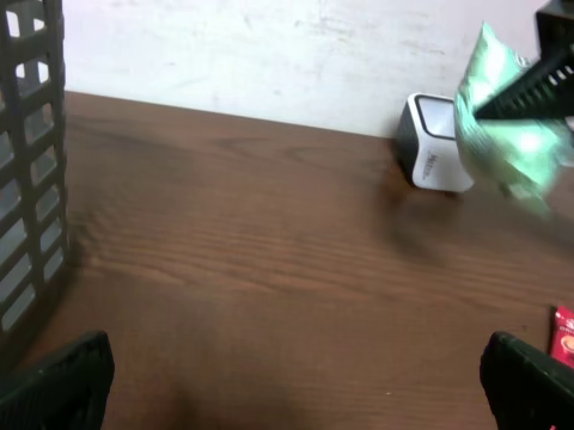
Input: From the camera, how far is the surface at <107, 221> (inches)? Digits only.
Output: 13.9
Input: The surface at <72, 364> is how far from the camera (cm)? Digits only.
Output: 8.4
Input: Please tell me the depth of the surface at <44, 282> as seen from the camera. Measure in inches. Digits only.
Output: 9.3
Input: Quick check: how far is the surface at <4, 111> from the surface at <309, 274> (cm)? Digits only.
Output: 24.6
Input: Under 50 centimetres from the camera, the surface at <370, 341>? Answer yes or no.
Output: yes
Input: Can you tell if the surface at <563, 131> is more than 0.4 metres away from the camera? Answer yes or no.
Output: no
